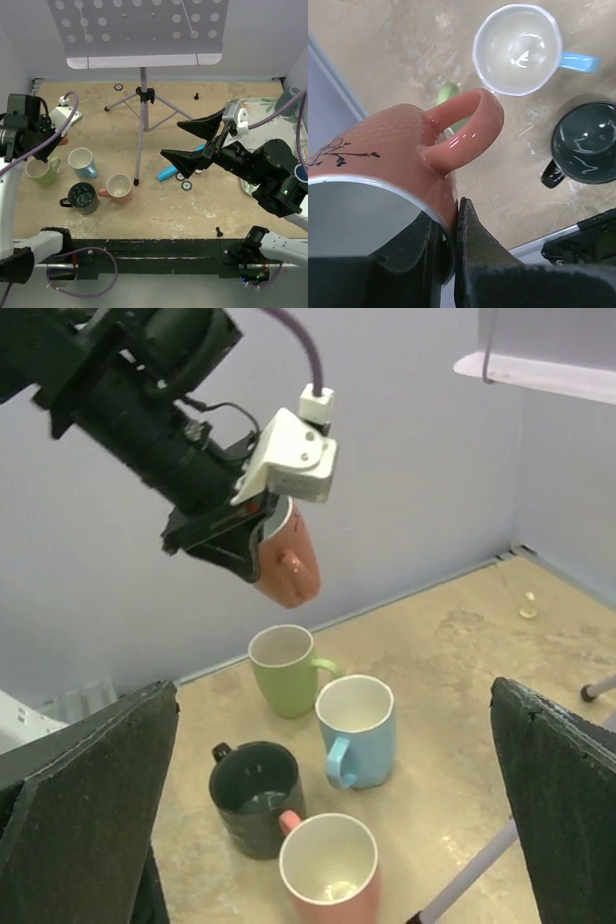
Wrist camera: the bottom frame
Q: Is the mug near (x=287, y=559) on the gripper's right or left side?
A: left
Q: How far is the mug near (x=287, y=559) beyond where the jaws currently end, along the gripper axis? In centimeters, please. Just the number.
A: 29.8
